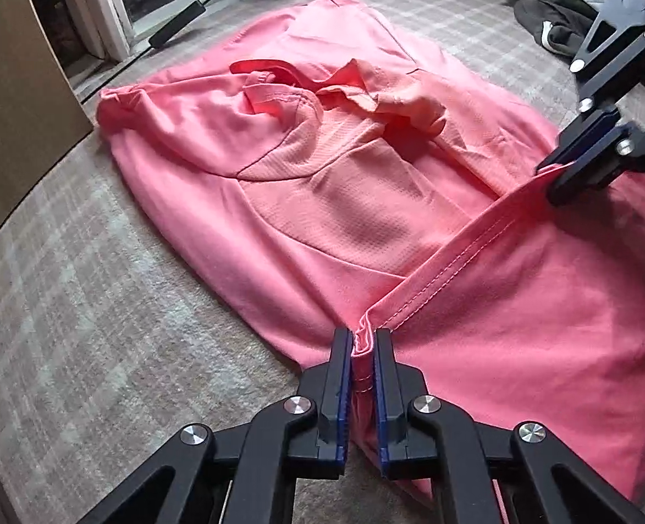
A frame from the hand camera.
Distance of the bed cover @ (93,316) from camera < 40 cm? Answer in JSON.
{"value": true}
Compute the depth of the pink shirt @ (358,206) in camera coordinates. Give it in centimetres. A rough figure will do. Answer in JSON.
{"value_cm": 15}
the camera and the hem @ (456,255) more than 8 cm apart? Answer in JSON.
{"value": true}
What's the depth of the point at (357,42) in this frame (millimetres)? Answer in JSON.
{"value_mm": 234}
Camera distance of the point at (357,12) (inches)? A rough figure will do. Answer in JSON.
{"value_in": 10}
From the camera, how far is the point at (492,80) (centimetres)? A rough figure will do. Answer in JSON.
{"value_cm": 22}
